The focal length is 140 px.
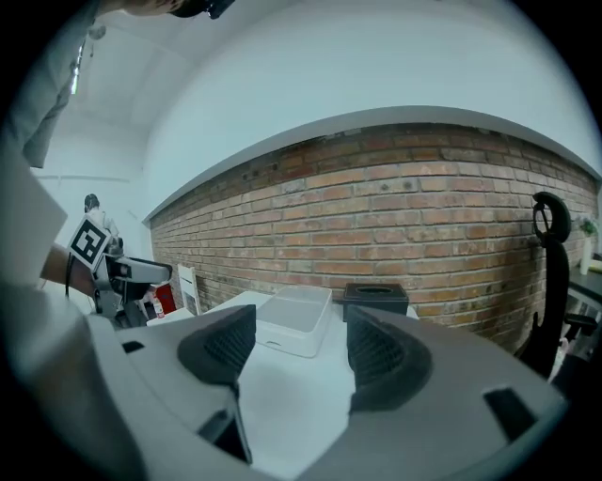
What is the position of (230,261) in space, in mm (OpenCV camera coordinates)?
(-410, 137, 783)

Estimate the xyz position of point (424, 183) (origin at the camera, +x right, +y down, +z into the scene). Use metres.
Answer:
(0.437, -0.193, 0.386)

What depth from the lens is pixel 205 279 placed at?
927mm

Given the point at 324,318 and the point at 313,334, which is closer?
the point at 313,334

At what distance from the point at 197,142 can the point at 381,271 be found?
1.171 m

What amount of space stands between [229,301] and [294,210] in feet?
1.735

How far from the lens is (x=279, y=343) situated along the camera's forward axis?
313 millimetres

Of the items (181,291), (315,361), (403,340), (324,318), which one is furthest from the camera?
(181,291)

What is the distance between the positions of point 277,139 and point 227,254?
669 millimetres

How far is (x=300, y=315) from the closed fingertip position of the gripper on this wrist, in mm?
304

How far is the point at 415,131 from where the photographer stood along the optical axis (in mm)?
368

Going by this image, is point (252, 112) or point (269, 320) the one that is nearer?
point (269, 320)

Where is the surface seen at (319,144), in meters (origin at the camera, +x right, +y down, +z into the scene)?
(0.078, -0.390, 0.521)

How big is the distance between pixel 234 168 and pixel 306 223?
53.6 cm

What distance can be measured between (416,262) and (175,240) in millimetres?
1782

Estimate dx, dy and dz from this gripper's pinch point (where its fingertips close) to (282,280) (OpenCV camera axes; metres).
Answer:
(-0.076, 0.144, 0.539)

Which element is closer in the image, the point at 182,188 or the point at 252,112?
the point at 252,112

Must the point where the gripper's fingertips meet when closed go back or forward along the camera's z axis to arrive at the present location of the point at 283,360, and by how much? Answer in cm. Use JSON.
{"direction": "forward", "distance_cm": 18.2}

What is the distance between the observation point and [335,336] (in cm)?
36.1

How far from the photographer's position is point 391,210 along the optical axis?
447mm

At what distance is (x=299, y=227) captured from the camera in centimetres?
59.0

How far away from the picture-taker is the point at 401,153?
40.6 centimetres

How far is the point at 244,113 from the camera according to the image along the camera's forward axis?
489mm

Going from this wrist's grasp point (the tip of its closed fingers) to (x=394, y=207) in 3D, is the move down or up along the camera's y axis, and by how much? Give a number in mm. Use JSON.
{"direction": "up", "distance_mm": 163}

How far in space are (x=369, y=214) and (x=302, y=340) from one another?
1.463 ft

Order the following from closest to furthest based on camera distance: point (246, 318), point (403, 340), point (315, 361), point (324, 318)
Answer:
point (403, 340)
point (246, 318)
point (315, 361)
point (324, 318)

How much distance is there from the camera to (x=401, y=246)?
44.1 centimetres
